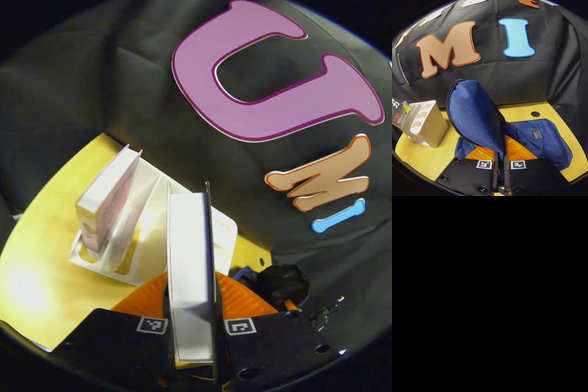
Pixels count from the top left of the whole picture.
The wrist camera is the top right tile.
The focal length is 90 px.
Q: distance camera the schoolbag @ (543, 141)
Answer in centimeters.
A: Around 23.4 centimeters.
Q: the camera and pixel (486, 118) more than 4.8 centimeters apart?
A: Yes.
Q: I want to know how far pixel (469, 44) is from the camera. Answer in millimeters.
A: Around 340 millimeters.
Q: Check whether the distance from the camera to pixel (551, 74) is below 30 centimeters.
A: No.
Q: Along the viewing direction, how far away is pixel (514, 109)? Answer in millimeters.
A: Around 524 millimeters.
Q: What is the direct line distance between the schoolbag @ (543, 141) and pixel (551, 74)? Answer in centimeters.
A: Around 42.1 centimeters.
